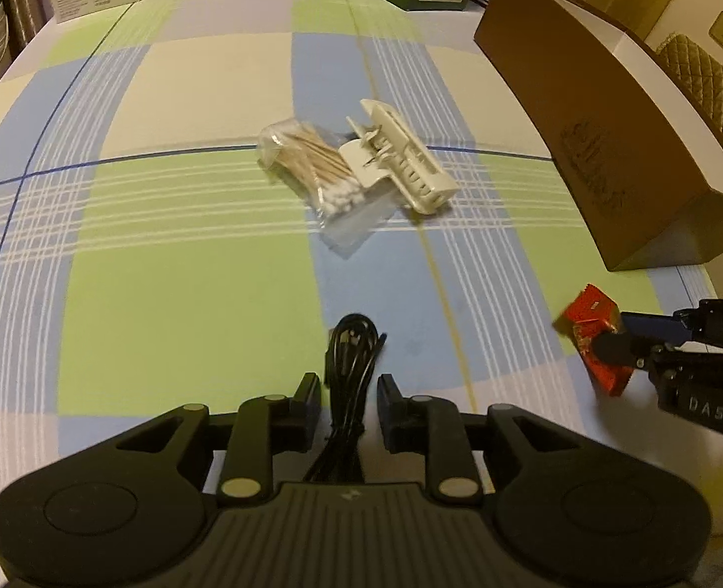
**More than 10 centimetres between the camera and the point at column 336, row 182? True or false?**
true

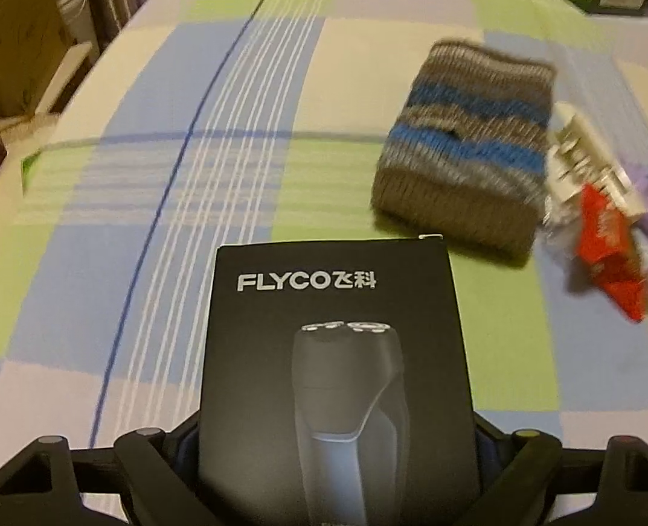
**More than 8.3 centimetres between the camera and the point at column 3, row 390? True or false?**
true

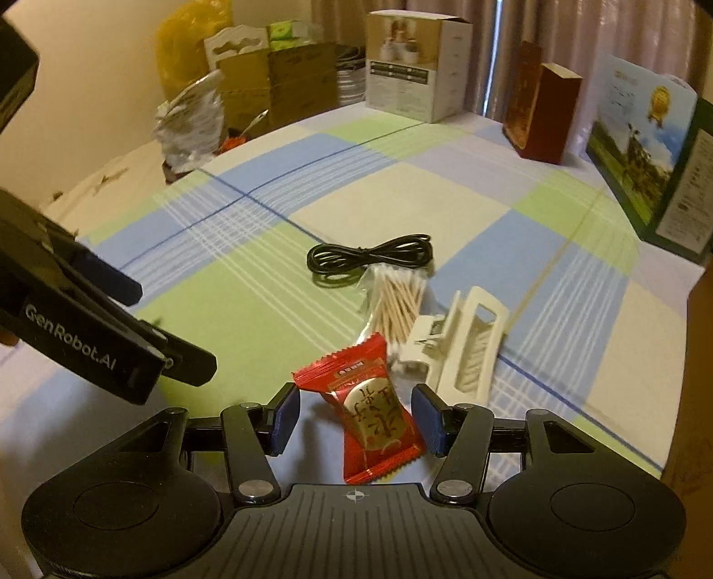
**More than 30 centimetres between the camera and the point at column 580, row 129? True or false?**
true

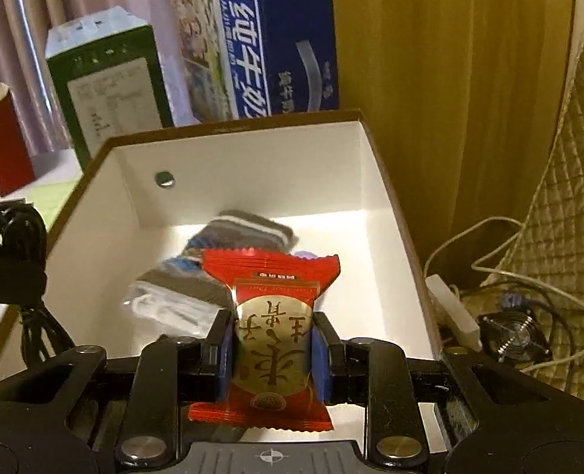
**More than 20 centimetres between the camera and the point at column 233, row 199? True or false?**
true

